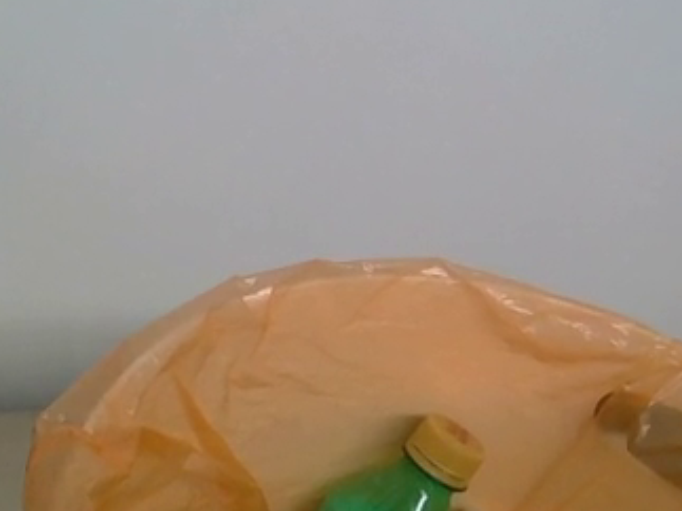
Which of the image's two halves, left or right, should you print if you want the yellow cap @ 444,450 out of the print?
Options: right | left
left
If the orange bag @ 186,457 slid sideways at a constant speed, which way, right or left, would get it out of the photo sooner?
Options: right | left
left
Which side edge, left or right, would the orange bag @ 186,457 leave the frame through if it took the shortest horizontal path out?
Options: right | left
left
